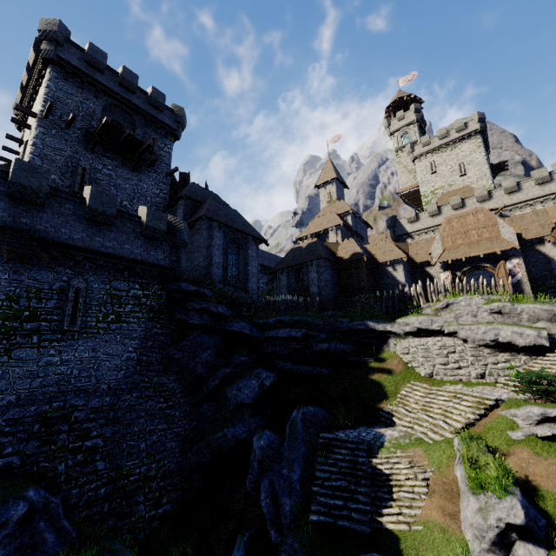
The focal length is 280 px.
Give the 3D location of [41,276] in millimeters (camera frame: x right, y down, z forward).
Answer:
(-11237, -62, 13195)

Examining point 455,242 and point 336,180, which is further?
point 336,180

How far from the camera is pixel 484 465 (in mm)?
9836

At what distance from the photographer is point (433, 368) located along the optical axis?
58.3 feet

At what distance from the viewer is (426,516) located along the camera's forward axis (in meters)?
9.55

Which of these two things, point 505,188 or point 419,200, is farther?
point 419,200

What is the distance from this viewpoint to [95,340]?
14406 mm

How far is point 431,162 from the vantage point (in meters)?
48.4

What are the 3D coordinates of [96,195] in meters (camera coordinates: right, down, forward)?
(-9.73, -4.46, 14.93)

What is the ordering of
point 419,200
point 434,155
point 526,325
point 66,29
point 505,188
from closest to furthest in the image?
point 526,325 → point 66,29 → point 505,188 → point 434,155 → point 419,200

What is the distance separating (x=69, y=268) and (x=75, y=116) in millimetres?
12441

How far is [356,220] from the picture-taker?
39188 mm

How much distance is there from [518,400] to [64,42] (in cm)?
3620

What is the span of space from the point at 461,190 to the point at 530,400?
4172cm

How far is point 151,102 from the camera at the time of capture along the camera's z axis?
2550cm

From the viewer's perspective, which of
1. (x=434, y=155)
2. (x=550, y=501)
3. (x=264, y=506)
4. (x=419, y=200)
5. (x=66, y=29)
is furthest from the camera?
(x=419, y=200)

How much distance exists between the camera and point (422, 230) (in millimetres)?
42219

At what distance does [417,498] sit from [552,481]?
14.0 ft

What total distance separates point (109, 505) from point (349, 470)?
11.1 metres

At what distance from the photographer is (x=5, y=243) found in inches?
460

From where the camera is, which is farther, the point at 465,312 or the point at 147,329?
the point at 465,312

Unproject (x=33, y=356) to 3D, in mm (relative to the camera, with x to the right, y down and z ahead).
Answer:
(-10941, 3517, 12438)

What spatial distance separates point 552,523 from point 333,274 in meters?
22.7
